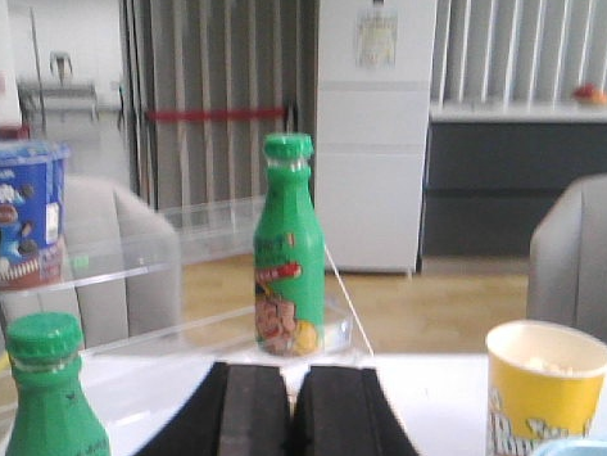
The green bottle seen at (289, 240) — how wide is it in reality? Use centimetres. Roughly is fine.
6 cm
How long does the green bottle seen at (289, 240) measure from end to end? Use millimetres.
198 mm
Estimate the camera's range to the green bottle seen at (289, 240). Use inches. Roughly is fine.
21 in
